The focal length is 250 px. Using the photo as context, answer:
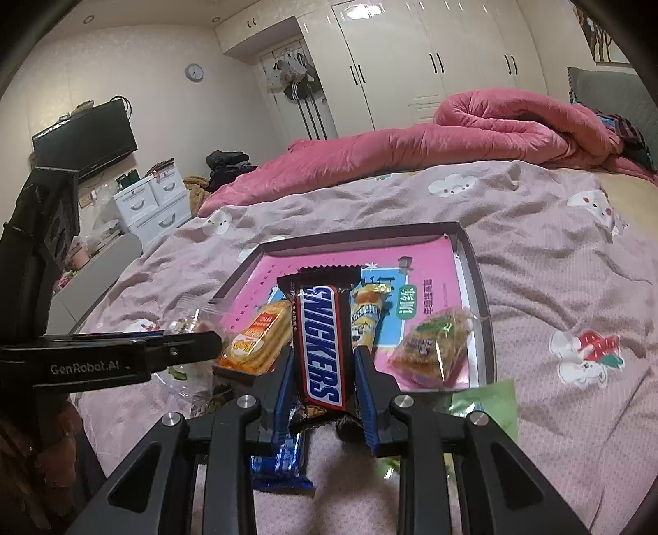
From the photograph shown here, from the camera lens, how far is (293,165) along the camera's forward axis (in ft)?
2.499

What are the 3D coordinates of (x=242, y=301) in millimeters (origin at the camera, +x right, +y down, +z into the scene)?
(-115, 18, 331)

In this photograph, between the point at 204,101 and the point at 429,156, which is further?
the point at 204,101

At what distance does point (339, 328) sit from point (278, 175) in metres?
0.734

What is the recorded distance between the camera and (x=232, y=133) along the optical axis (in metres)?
2.270

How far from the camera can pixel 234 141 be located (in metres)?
2.311

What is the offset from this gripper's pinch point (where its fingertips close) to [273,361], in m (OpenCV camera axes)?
(-0.050, 0.033, 0.097)

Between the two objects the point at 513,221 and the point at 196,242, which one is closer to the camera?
the point at 513,221

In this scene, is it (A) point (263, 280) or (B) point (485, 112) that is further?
(B) point (485, 112)

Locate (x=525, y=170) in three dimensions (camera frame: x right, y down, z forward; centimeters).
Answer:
(41.4, -24.4, 35.9)

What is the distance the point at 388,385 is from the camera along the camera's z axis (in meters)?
0.089

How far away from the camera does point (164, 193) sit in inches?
52.08

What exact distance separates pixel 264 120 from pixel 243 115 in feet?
1.382

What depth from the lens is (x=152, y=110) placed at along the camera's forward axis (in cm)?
133.4

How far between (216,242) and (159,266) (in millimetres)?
156

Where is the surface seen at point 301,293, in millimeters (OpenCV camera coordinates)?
(-12, 3, 118)

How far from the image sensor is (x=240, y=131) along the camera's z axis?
236.8 centimetres

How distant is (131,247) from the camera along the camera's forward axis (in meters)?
1.081

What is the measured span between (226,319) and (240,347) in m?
0.103

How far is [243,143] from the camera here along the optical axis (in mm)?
2435

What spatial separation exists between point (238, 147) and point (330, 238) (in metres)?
2.695

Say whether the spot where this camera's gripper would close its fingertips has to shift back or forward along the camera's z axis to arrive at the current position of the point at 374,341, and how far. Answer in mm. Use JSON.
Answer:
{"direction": "forward", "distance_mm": 91}

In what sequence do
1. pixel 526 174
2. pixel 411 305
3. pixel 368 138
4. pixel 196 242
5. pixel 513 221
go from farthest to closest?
pixel 368 138
pixel 196 242
pixel 526 174
pixel 513 221
pixel 411 305

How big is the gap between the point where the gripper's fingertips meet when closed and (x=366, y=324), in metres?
0.083

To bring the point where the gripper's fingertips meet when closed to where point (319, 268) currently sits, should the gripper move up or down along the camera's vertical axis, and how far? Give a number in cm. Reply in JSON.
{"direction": "up", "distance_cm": 4.6}

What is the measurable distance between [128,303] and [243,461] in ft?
1.837

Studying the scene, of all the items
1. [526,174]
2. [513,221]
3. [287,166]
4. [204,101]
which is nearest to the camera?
[513,221]
